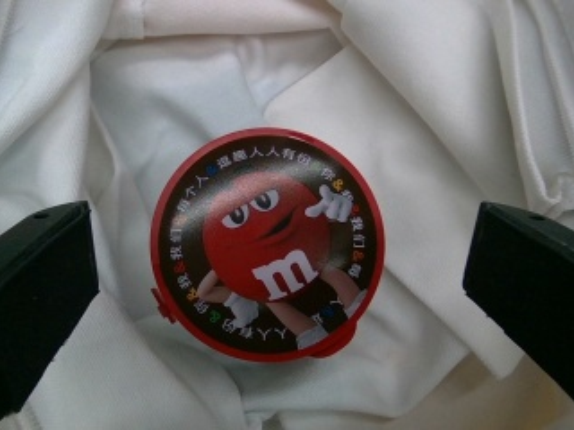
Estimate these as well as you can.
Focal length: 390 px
Question: When you look at this picture and think about how far things are from the camera, which would you say is nearer, the surface at (131, 110) or the surface at (162, 280)?
Answer: The surface at (162, 280) is nearer the lens.

Question: Can you estimate how far the surface at (411, 273) is from the round red candy tin at (266, 244) (centimeters)? Round it.
Answer: Looks like 9 centimeters.

Question: Is the round red candy tin at (266, 244) more than 6 centimeters from where the picture was taken?
Answer: yes

Question: From this vantage point, how far off is the surface at (196, 189) (centimeters)? Round it.
Answer: About 10 centimeters.

Question: Which is nearest the camera out of the surface at (183, 330) and the surface at (185, 38)?
Answer: Going with the surface at (183, 330).

Question: depth from camera for the surface at (411, 273)
Use centimeters. Round it.
Answer: 17 centimeters or so.

Question: From this vantage point, how far off is the surface at (433, 115) (centimeters)? Round it.
Answer: 17 centimeters or so.

